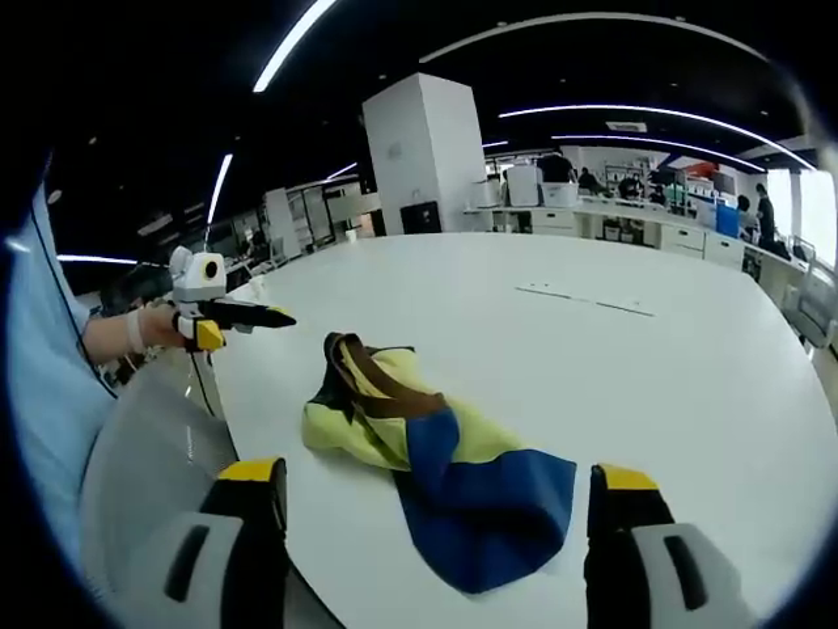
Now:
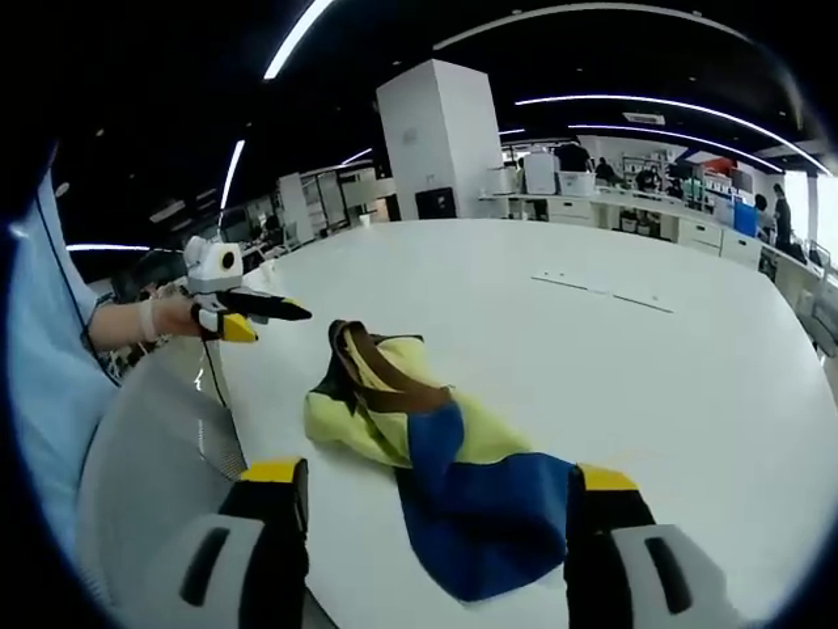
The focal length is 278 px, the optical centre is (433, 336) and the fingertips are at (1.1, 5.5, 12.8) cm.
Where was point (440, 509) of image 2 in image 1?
[440, 506]
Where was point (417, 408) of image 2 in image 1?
[413, 413]
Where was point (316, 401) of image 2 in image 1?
[314, 411]
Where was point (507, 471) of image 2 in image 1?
[500, 467]
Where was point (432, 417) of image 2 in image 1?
[428, 421]
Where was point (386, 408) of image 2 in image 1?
[384, 414]
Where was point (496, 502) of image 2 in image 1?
[493, 496]
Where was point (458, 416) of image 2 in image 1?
[453, 420]
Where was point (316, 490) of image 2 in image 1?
[300, 491]
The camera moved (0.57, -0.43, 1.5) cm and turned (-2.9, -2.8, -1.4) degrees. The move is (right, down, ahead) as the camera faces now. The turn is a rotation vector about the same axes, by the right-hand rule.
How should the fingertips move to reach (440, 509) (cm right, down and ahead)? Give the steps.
Match in image 1: (440, 506)
Lens distortion: large, but it has little effect on this depth
Without the rotation = (440, 506) rotated by (2.9, 2.8, 1.4) degrees = (449, 488)
Parallax in y = 488 - 509 = -21 px
Pixels from centre = 488 - 336 = 152 px
Depth = (focal length * move down - pixels from centre * move ahead) / parallax = (278 * (-0.43) - 152 * 1.5) / (-21) = (-119.54 - 228) / (-21) = -347.54 / (-21) = 16.5 cm
Right of the camera ≈ 0.5 cm
Down from the camera ≈ 11.9 cm
From the fingertips = (right, down, depth) - fingertips = (0.5, 11.9, 16.5) - (1.1, 5.5, 12.8) = (-0.6, 6.4, 3.7) cm
Would the fingertips close on that exact spot? no
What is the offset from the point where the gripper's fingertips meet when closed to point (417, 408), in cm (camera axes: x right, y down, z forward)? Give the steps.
Match in image 1: (413, 413)
Lens distortion: small
Without the rotation = (413, 413) rotated by (2.9, 2.8, 1.4) degrees = (425, 398)
Parallax in y = 398 - 408 = -10 px
Pixels from centre = 398 - 336 = 62 px
Depth = (focal length * move down - pixels from centre * move ahead) / parallax = (278 * (-0.43) - 62 * 1.5) / (-10) = (-119.54 - 93) / (-10) = -212.54 / (-10) = 21.3 cm
Right of the camera = (x - centre x) * depth / focal length = (417 - 433) * 21.3 / 278 = -1.2 cm
Down from the camera = (y - centre y) * depth / focal length = (408 - 336) * 21.3 / 278 = 5.5 cm
From the fingertips = (right, down, depth) - fingertips = (-1.2, 5.5, 21.3) - (1.1, 5.5, 12.8) = (-2.3, 0.0, 8.5) cm
Would the fingertips close on that exact spot? no
